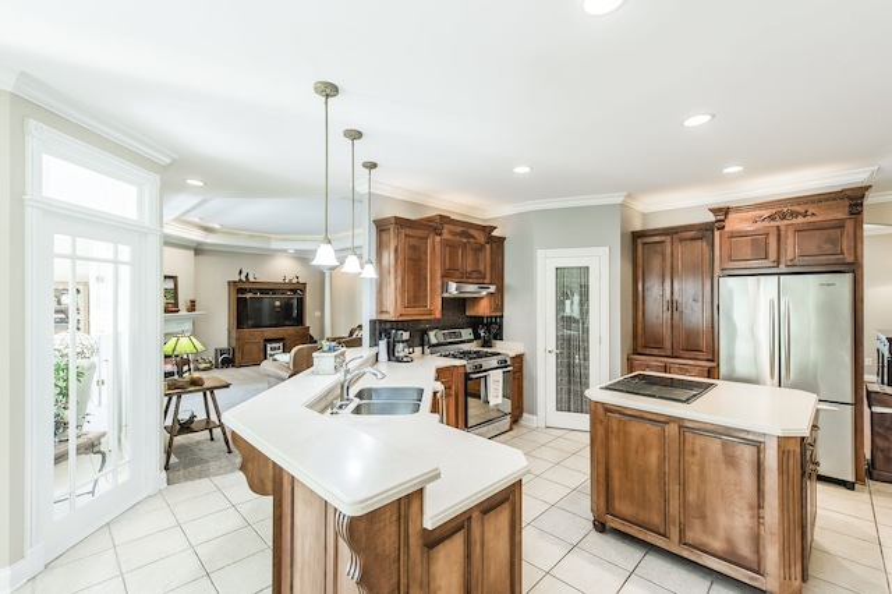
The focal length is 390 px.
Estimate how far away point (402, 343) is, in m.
3.996
